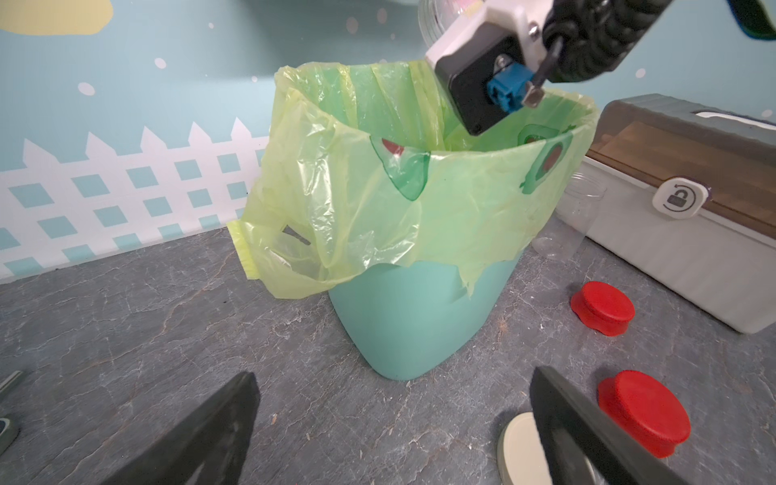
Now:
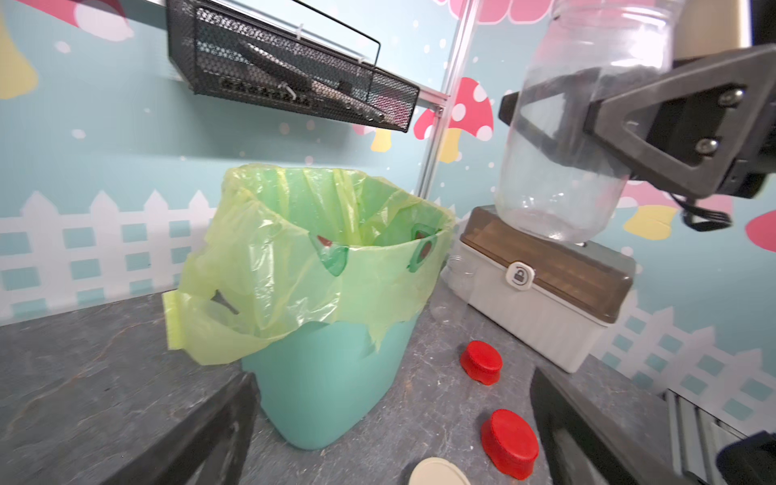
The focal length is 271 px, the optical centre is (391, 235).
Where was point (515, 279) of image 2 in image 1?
[668, 204]
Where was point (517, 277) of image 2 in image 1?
[673, 200]
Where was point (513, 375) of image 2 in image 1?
[648, 327]
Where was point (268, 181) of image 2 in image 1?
[331, 86]
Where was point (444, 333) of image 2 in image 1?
[549, 269]
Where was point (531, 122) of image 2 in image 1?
moved
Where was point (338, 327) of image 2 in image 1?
[420, 266]
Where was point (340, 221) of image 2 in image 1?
[420, 132]
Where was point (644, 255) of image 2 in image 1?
out of view
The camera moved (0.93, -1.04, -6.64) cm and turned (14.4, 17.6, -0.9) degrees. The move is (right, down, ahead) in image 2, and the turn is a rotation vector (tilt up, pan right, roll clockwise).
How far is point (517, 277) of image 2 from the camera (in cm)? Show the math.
Match in image 1: (673, 200)
Lens distortion: small
With the camera's turn undone = (673, 200) rotated by (-14.4, -17.6, 0.9) degrees = (539, 272)
Disparity in x = 539 - 517 = 22 px
Pixels from centre = 539 - 391 = 148 px
Depth = (focal length * move right - pixels from centre * move ahead) / disparity = (271 * 0.93 - 148 * (-6.64)) / 22 = (252.03 - (-982.72)) / 22 = 1234.75 / 22 = 56.1 cm
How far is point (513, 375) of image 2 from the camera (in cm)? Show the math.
Match in image 1: (648, 327)
Lens distortion: small, but non-square pixels can throw off triangulation
Estimated depth ~ 49.5 cm
